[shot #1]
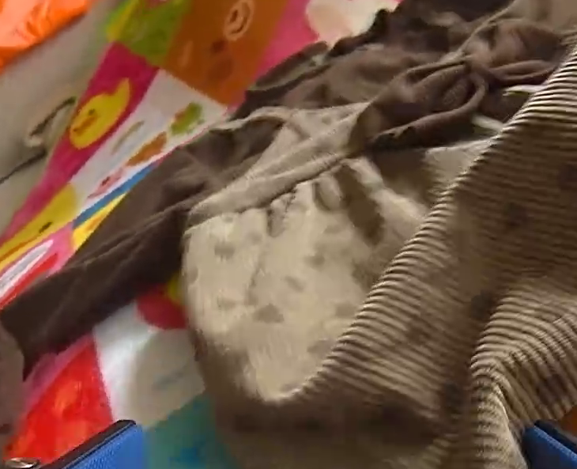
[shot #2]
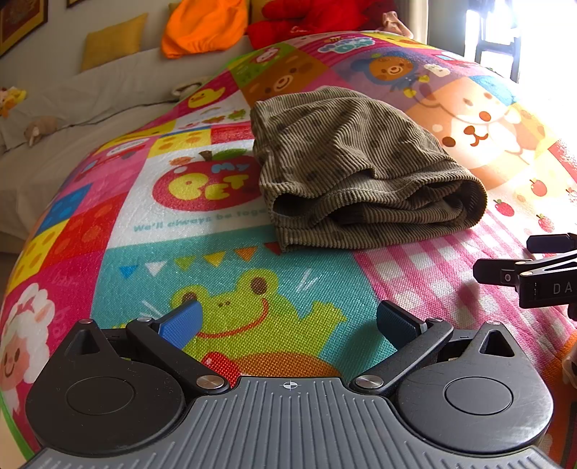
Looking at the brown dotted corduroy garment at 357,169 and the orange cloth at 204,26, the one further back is the orange cloth.
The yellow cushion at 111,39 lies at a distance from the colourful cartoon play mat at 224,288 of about 151 cm.
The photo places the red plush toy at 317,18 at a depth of 69 cm.
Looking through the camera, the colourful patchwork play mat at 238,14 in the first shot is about 64 cm away.
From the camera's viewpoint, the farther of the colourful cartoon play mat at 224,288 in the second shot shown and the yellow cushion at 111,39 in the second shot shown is the yellow cushion.
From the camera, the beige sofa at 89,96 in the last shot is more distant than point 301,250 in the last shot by 71 cm.
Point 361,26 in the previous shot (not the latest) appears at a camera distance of 53 cm.
